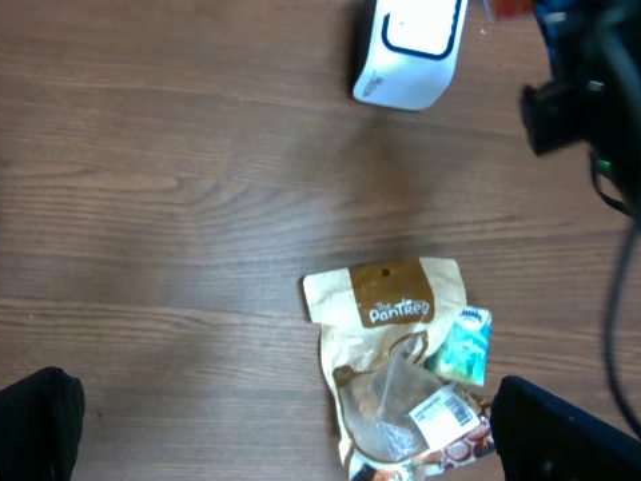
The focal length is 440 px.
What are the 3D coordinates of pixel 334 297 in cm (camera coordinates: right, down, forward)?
(1.2, 5.3, 41.0)

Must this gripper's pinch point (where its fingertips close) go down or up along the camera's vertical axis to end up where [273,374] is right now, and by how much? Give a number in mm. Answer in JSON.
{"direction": "down", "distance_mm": 92}

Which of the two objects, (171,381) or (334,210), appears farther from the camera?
(334,210)

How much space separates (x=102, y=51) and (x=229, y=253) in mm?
235

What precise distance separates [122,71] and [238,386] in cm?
32.4

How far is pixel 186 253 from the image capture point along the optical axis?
15.77 inches

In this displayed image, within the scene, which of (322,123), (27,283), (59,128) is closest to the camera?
(27,283)

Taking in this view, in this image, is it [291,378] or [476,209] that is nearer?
[291,378]

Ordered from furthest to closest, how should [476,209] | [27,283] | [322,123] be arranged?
[476,209]
[322,123]
[27,283]

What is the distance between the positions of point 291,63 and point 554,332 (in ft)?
1.331

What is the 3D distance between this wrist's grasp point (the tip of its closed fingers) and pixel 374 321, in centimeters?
31.7

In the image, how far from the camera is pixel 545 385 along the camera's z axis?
480mm

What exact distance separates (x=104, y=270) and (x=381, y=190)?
284mm

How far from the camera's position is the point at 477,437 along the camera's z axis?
380mm

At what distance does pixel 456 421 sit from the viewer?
0.377 meters

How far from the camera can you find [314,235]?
0.436 m

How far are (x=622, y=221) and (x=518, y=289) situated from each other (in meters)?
0.168

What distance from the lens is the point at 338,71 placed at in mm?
470

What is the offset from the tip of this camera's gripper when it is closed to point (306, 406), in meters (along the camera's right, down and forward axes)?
(-0.005, 0.124, 0.315)

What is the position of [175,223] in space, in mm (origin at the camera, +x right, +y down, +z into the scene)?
(-138, -16, 402)

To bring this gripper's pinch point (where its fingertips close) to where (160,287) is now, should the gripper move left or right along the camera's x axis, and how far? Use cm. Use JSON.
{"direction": "left", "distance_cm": 13.9}

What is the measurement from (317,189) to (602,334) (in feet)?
1.183

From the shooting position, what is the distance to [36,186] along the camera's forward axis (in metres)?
0.373

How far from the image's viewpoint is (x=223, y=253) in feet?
1.345

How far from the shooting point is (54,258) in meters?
0.369

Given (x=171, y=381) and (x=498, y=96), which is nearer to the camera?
(x=171, y=381)

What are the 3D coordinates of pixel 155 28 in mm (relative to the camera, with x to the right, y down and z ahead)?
(-167, -214, 424)
